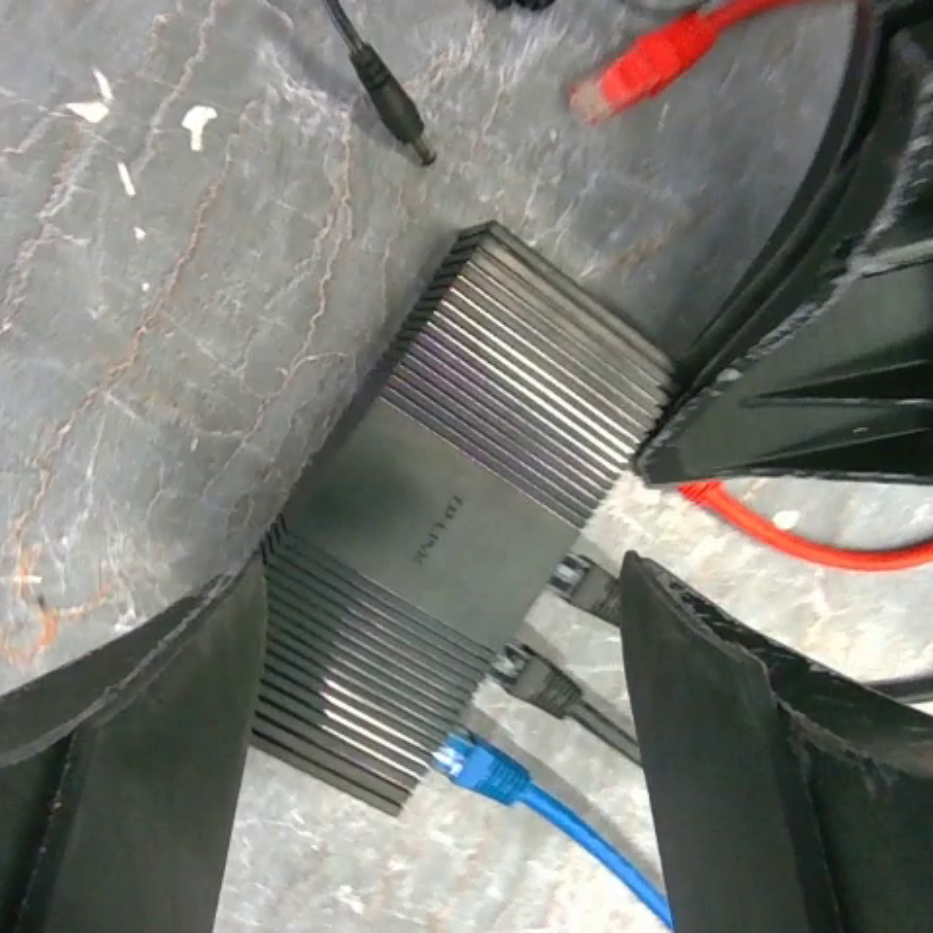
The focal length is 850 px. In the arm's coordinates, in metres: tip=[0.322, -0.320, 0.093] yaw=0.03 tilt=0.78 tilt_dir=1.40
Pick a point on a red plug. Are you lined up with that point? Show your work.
Red plug: at (673, 47)
Spot straight below the gripper: (397, 515)
Gap right in the picture ≈ 0.078 m
Gap up in the picture ≈ 0.121 m
Picture right, in the arm's axes = (cos(yaw), sin(yaw)) = (cos(0.03), sin(0.03)) = (1.000, 0.030)
Picture up, in the arm's axes = (-sin(yaw), cos(yaw)) = (-0.030, 1.000)
Move = gap right * picture right + gap up * picture up = 0.078 * (1.000, 0.030) + 0.121 * (-0.030, 1.000) = (0.074, 0.123) m
Goal = tip + move = (0.322, -0.320) + (0.074, 0.123) = (0.396, -0.197) m
Length of the move = sqrt(0.074^2 + 0.123^2) = 0.144 m
Lined up (within 0.02 m)? 0.144 >= 0.02, so no
